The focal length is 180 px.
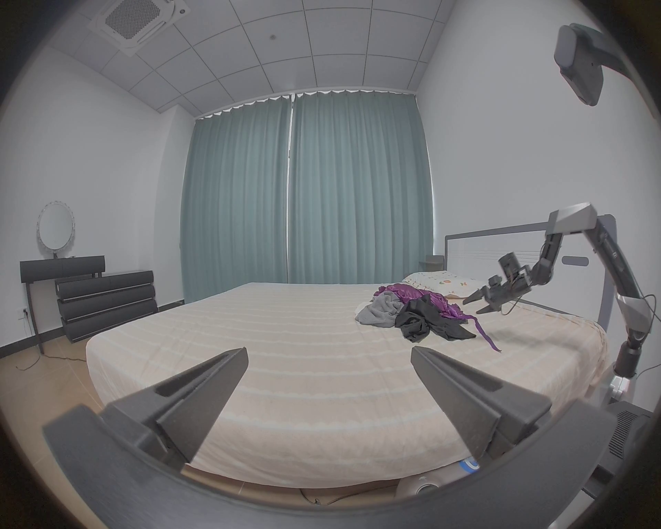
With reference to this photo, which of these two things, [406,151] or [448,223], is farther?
[406,151]

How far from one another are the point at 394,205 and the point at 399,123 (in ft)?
3.667

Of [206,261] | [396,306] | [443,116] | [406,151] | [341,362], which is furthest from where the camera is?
[206,261]

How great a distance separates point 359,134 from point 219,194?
190.0 cm

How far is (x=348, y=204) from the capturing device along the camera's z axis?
1.925 meters

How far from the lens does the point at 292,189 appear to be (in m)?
1.945

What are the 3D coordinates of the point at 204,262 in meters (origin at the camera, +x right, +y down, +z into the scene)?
(-1.671, -0.021, 2.080)

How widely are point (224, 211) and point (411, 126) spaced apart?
102.69 inches

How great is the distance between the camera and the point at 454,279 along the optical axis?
1.051 metres

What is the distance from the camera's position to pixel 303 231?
197.9 cm

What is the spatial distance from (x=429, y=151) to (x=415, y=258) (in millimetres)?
1330

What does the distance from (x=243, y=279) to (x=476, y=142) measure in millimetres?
2713

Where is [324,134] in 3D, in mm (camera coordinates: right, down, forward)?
(-62, -1574, 1871)

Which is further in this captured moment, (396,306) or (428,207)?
(428,207)

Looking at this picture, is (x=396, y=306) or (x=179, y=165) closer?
(x=396, y=306)

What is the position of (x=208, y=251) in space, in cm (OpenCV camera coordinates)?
(-158.5, -16.9, 206.3)

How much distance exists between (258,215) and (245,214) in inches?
7.01

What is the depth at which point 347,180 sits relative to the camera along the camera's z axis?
190.4 centimetres

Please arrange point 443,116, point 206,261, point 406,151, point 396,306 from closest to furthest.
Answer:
point 396,306, point 443,116, point 406,151, point 206,261

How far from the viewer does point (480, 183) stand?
1.043 meters

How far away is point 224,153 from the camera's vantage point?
6.410 feet

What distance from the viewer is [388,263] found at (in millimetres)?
1958

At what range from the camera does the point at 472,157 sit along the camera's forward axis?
1.067m
